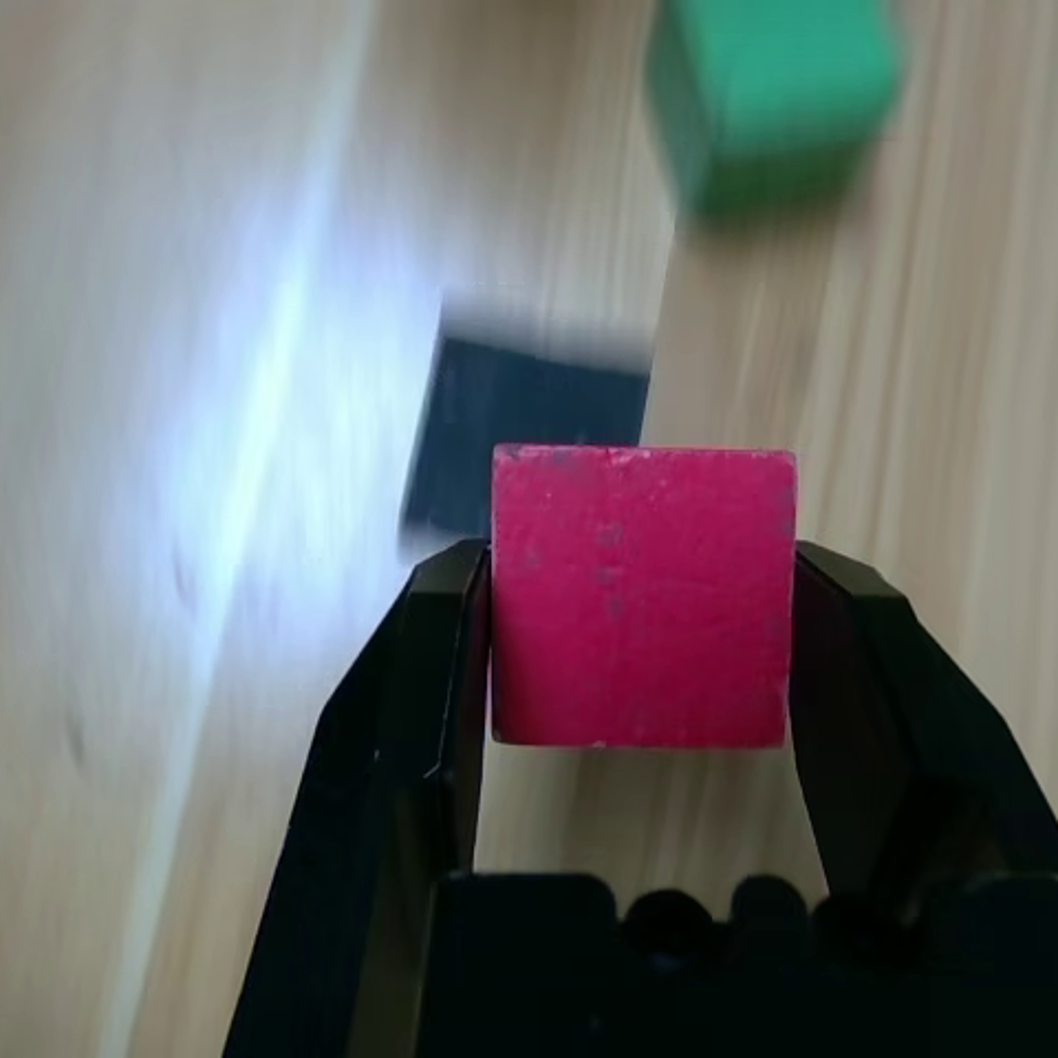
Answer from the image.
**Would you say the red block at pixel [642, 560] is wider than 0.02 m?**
Yes.

